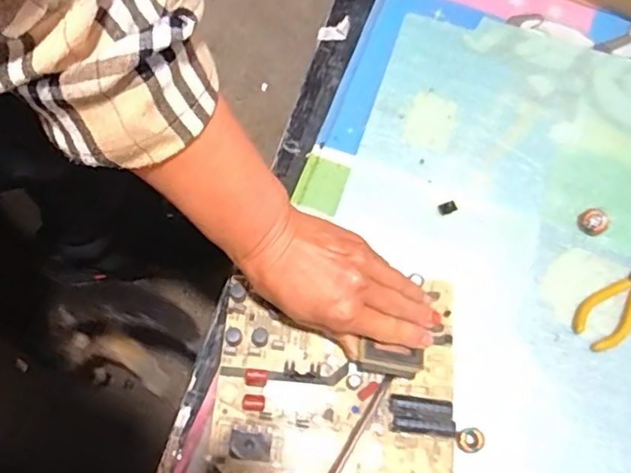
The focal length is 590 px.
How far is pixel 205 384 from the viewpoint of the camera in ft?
1.505

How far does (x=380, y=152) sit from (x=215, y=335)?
219mm

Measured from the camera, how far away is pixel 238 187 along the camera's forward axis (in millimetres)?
378

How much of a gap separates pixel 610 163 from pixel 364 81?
23.7cm

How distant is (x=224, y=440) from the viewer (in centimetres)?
42.7

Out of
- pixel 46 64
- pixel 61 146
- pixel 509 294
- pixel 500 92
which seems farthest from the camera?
pixel 500 92

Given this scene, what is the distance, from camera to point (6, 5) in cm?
25.2

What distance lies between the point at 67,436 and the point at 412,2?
0.631 meters

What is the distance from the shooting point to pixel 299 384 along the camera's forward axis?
1.468 ft

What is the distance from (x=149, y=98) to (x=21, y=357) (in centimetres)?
54.8

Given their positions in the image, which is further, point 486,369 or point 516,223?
point 516,223

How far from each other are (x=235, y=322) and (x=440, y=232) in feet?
0.624

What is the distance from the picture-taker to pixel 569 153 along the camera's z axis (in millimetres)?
551

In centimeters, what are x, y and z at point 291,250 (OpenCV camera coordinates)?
(-1.7, 1.0, 40.7)

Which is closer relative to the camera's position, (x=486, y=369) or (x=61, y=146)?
(x=61, y=146)

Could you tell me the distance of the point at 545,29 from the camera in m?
0.604

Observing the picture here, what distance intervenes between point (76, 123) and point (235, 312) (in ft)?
0.672

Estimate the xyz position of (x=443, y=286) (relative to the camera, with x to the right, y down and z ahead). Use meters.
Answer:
(0.105, 0.042, 0.491)

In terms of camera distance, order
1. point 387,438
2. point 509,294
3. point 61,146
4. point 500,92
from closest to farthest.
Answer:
point 61,146, point 387,438, point 509,294, point 500,92

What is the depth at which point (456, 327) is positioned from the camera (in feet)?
1.566

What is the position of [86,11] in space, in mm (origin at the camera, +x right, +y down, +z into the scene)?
(-102, -100, 264)

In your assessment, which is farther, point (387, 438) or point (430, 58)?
point (430, 58)

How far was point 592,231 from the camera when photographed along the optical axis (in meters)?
0.517
